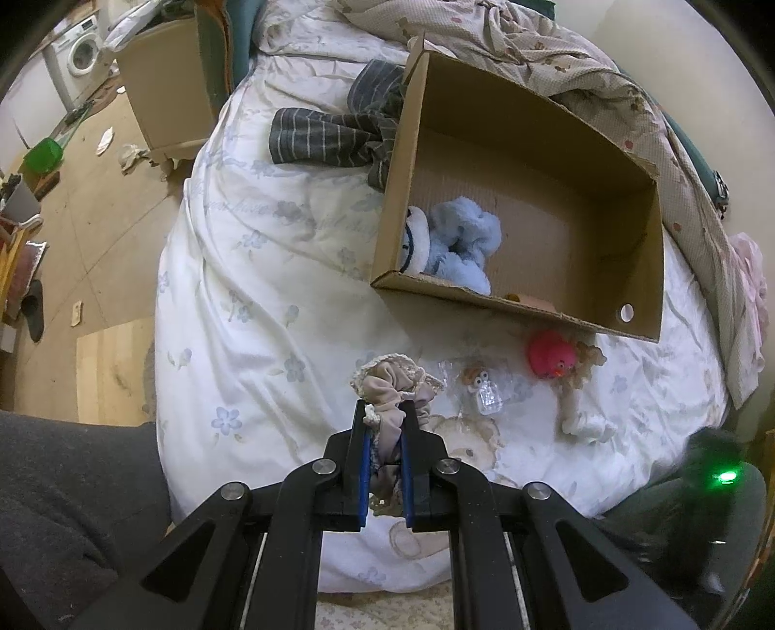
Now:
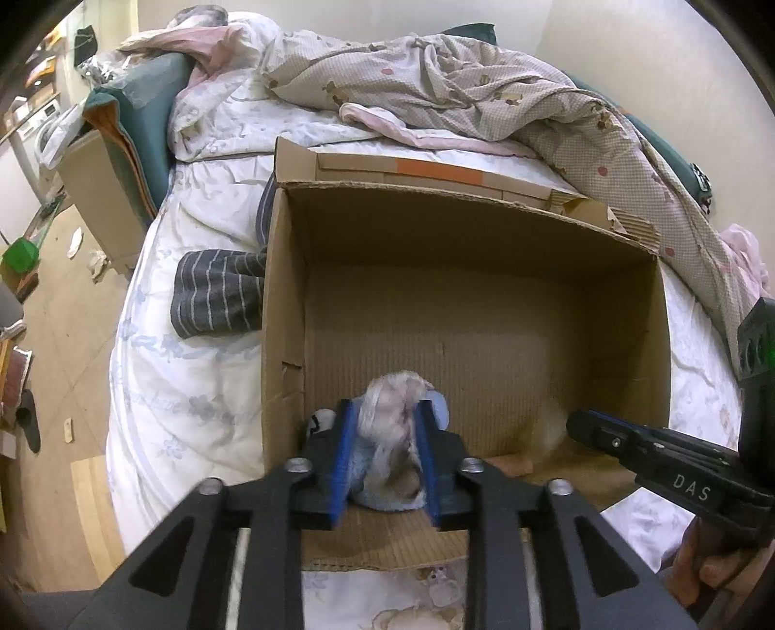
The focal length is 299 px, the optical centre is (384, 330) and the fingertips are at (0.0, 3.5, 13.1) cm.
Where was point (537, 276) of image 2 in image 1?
[566, 182]
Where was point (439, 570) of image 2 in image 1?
[484, 375]
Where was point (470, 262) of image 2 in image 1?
[522, 152]
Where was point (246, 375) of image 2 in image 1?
[333, 195]
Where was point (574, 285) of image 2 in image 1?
[591, 200]
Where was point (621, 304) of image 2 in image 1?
[626, 217]
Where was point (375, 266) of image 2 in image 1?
[453, 137]
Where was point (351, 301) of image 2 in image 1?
[434, 153]
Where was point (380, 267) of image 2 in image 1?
[456, 139]
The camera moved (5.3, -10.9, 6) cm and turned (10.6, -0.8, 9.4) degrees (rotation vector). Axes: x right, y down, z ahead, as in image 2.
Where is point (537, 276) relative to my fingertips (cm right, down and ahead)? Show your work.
In image 1: (566, 182)
Lens distortion: too large to triangulate
Depth by eye ≈ 24.8 cm
Right of the camera ≈ 14.2 cm
Down from the camera ≈ -4.9 cm
Offset = (right, down, depth) - fingertips = (14.2, -4.9, 24.8) - (0.0, 3.5, 13.1) = (14.2, -8.4, 11.7) cm
Would closing now pinch that exact spot? no
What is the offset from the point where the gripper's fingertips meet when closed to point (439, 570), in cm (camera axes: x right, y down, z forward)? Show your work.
In image 1: (484, 375)
Lens distortion: too large to triangulate
Depth by eye ≈ 16.6 cm
Right of the camera ≈ 4.1 cm
Down from the camera ≈ 17.8 cm
Offset = (right, down, depth) - fingertips = (4.1, 17.8, 16.6) - (0.0, 3.5, 13.1) = (4.1, 14.3, 3.5) cm
Would closing now pinch that exact spot? no
